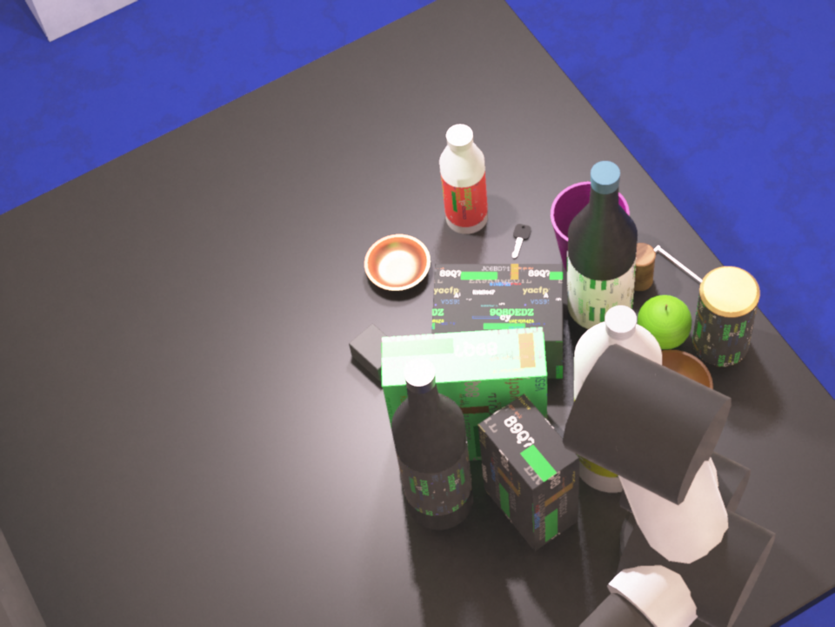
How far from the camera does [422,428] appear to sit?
157.8cm

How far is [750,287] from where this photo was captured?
68.79 inches

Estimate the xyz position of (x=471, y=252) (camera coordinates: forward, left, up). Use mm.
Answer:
(1944, -67, 75)

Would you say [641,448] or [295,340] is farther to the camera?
[295,340]

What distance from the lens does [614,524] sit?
1.748 metres

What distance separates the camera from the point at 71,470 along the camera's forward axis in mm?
1835

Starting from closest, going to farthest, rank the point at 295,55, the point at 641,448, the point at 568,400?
1. the point at 641,448
2. the point at 568,400
3. the point at 295,55

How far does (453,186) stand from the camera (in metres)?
1.876

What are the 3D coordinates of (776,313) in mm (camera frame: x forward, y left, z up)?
(2720, -621, -1)

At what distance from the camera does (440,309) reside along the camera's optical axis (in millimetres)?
1803

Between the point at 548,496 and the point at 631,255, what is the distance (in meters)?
0.283

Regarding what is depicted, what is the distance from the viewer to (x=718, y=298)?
174.4cm

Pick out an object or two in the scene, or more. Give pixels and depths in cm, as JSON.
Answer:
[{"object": "bottle", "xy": [431, 451], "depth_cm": 159.6}, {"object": "box", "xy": [530, 471], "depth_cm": 160.8}]

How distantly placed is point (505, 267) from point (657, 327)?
18.8 cm

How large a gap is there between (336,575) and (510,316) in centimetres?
35.0

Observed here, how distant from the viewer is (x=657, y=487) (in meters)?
1.199

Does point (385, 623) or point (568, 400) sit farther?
point (568, 400)

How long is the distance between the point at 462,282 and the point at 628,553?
23.23 inches
